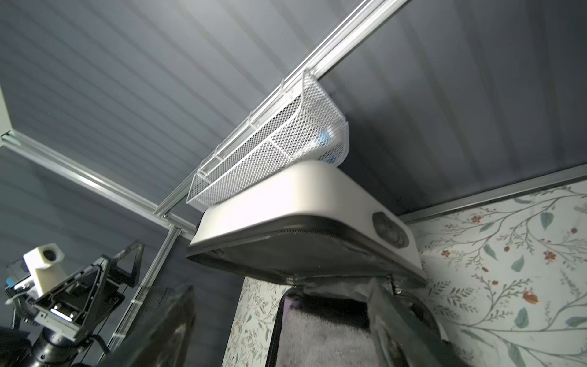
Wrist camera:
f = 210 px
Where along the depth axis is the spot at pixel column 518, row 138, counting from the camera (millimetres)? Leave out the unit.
371

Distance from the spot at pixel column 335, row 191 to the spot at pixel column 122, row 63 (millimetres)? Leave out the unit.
465

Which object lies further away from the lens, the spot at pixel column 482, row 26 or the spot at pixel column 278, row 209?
spot at pixel column 482, row 26

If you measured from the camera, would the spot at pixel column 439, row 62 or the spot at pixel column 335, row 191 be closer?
spot at pixel column 335, row 191

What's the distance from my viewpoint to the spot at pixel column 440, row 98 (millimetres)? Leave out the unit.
347

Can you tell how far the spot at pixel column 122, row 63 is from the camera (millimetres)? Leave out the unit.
400

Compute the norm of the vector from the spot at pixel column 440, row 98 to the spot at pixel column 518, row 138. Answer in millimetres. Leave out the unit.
172

